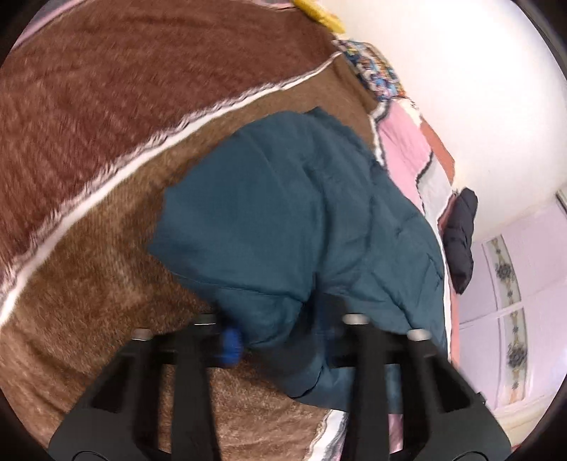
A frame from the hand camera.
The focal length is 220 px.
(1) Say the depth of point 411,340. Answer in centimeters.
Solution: Roughly 6.2 cm
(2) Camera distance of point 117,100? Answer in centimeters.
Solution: Roughly 12.5 cm
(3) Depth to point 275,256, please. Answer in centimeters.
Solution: Roughly 12.8 cm
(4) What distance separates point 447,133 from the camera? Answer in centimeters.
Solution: Roughly 101.8 cm
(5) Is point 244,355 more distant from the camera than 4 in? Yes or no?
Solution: Yes
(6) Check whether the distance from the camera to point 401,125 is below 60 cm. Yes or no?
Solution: No
